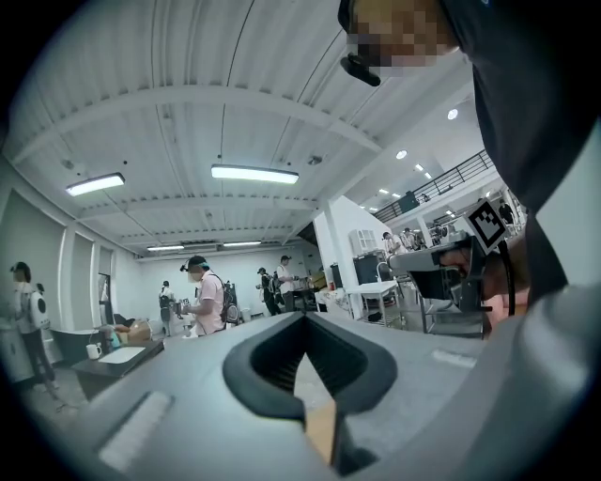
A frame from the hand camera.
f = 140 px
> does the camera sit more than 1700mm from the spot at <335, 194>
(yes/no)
Yes.
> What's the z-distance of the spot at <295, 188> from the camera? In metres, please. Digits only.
2.738
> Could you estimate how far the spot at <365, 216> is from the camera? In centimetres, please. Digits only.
477.0
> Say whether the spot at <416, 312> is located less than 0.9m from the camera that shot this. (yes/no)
No.
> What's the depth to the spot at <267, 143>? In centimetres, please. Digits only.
160.3
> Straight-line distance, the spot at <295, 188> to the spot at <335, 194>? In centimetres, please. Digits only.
82.1
